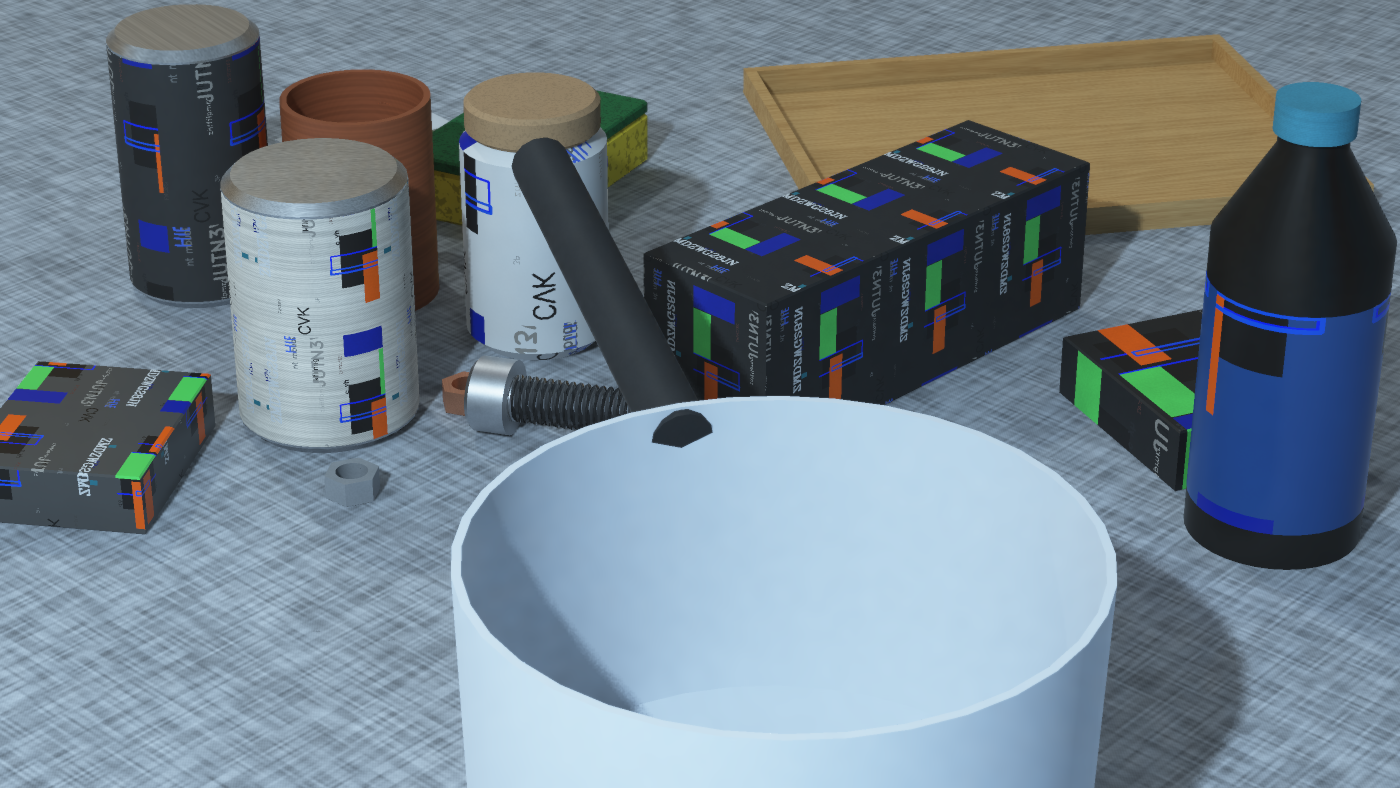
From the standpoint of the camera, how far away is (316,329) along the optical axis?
111.1 centimetres

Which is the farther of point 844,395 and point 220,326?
point 220,326

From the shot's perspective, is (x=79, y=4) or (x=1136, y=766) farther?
(x=79, y=4)

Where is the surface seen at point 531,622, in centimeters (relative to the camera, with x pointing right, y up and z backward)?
(-5.5, -7.5, -92.3)

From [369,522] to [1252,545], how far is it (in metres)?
0.337

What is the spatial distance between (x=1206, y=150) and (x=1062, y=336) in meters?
0.224

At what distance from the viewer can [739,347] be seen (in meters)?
1.119

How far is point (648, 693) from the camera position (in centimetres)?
97.4

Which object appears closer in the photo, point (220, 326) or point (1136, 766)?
point (1136, 766)

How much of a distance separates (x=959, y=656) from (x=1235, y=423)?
16.3 cm

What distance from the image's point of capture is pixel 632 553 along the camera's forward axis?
94.7 cm

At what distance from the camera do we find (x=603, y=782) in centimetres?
78.6

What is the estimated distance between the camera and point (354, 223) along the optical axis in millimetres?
1095

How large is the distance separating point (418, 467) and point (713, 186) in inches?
12.07

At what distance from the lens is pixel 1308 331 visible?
3.330 feet

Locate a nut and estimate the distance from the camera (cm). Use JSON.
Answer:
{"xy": [352, 482], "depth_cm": 109.9}

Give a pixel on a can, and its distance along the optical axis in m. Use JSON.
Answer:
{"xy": [182, 141], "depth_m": 1.218}

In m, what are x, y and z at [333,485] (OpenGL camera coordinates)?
(-0.143, -0.036, -1.102)

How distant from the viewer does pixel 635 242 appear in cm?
132.2
